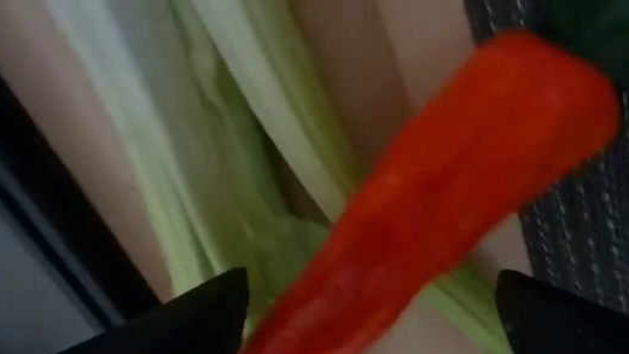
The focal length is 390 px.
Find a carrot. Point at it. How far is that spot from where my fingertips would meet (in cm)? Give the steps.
Where the fingertips would meet: pixel (382, 289), depth ~ 11.0 cm
Carrot: pixel (415, 218), depth ~ 8.3 cm
Forward = object depth - fingertip depth = 8.3 - 11.0 = -2.7 cm
Right of the fingertips ~ 0.5 cm
Down from the fingertips ~ -2.0 cm
Total distance = sqrt(forward**2 + right**2 + down**2) = sqrt((-2.7)**2 + 0.5**2 + (-2.0)**2) = 3.4 cm
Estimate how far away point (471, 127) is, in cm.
7.8
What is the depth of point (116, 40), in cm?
9.9
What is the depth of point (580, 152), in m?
0.079
